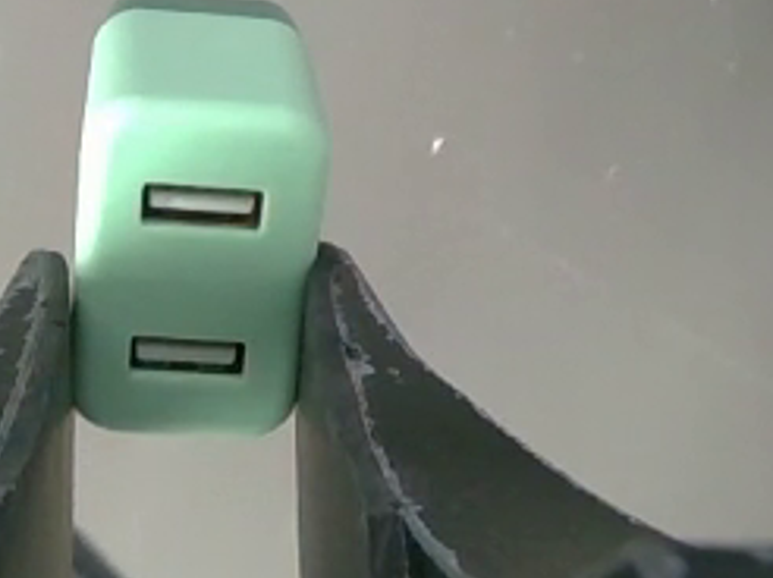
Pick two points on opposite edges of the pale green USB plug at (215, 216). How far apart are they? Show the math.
Actual size ≈ 2.5 cm
Edges: (79, 208), (318, 223)
Size in the image = √((318 - 79)² + (223 - 208)²) = 239 px
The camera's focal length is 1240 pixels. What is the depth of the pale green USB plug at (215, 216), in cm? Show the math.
Depth = focal length · actual size / size in the image = 1240 · 2.5 / 239 = 13.0 cm
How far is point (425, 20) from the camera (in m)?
0.31
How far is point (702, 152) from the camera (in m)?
0.26
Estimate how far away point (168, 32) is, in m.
0.14
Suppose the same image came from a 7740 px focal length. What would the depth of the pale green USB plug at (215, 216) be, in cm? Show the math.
Depth = focal length · actual size / size in the image = 7740 · 2.5 / 239 = 81.0 cm
